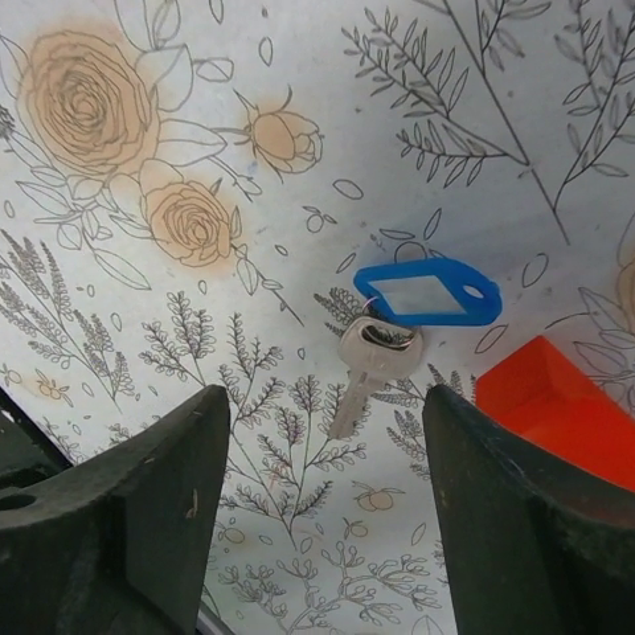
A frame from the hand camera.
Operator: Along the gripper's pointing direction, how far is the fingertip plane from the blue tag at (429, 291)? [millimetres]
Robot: 17 millimetres.
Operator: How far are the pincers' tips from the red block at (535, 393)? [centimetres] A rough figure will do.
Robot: 6 centimetres.
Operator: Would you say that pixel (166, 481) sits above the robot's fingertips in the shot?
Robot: No.
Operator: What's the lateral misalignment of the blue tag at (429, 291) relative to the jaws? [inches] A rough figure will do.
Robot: Right 1 inch.
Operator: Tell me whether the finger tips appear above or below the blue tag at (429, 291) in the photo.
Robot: The finger tips appear below the blue tag at (429, 291) in the photo.
